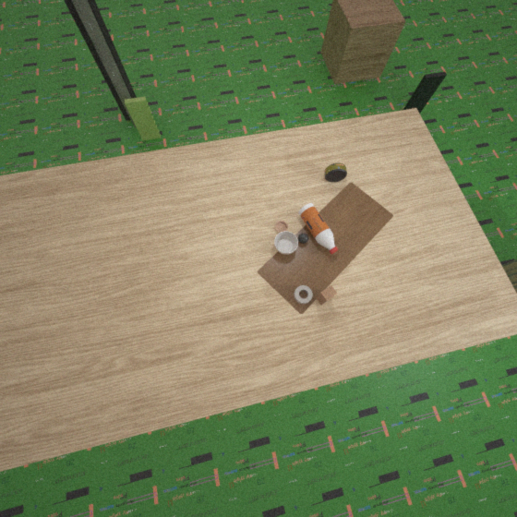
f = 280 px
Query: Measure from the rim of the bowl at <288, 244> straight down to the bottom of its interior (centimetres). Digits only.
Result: 4
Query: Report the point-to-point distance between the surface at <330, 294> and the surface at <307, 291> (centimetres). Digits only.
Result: 9
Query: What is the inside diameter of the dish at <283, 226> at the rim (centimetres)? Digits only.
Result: 4
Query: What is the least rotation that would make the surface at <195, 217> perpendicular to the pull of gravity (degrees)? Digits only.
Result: 0
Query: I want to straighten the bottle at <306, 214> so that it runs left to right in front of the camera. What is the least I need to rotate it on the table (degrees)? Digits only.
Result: 61
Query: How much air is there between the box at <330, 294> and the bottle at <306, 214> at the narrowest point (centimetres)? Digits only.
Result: 13
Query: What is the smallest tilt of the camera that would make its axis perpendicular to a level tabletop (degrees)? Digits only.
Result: 20
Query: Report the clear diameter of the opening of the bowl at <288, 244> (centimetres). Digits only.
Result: 8
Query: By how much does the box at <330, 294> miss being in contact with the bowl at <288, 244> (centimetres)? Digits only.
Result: 17
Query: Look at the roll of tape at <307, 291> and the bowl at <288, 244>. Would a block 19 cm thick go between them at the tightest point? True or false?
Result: false
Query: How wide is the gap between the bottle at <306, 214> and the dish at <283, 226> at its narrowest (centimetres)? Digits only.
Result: 6
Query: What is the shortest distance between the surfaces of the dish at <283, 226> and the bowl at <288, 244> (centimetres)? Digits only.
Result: 2
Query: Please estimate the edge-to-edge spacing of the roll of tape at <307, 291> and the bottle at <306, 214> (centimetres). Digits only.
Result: 15
